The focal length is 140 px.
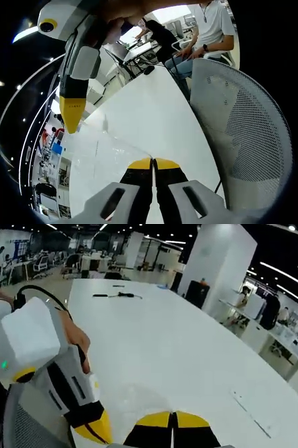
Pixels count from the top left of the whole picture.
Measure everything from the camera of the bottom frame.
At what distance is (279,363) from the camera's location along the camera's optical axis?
261.5 cm

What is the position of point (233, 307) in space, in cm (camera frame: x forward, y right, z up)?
(212.4, 144.6, 51.9)

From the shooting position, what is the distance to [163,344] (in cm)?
68.1

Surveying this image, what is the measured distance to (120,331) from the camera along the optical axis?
2.256 feet

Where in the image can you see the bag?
(132, 402)

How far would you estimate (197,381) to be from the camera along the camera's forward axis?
51.4cm

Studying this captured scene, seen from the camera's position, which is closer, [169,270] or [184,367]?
[184,367]

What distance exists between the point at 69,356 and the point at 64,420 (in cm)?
29.5

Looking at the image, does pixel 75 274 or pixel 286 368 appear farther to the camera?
pixel 75 274

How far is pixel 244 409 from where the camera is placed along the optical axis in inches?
16.37

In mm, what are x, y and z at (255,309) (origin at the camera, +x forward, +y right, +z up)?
(1901, 1776, 483)

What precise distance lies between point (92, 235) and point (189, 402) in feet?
22.756

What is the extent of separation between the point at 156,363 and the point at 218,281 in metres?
2.413

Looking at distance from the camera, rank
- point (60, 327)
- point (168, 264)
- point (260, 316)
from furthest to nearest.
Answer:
point (168, 264) > point (260, 316) > point (60, 327)

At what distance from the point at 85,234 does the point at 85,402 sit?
699.0cm

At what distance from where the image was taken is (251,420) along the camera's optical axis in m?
0.371

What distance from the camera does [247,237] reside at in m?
1.853

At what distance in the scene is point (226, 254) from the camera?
2.000 meters
